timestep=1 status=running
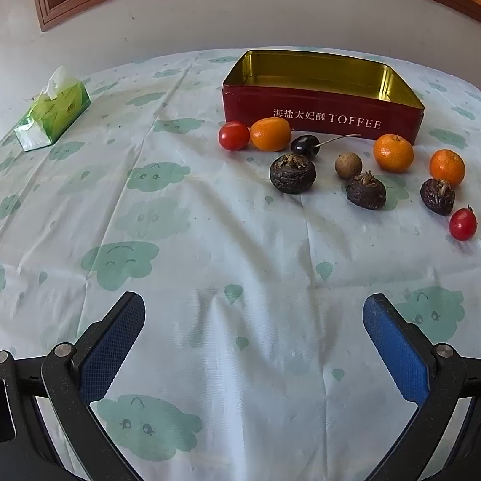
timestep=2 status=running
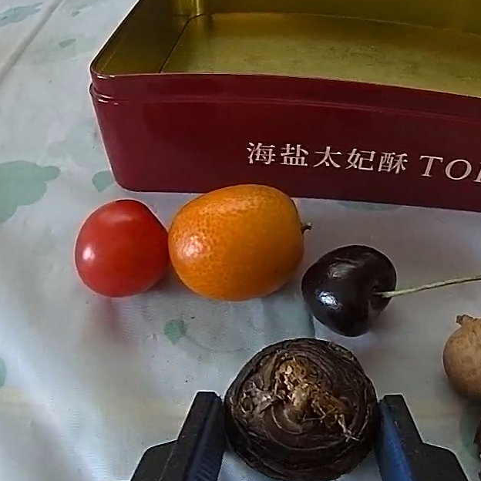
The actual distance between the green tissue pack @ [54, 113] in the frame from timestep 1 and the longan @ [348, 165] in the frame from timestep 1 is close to 42.9 cm.
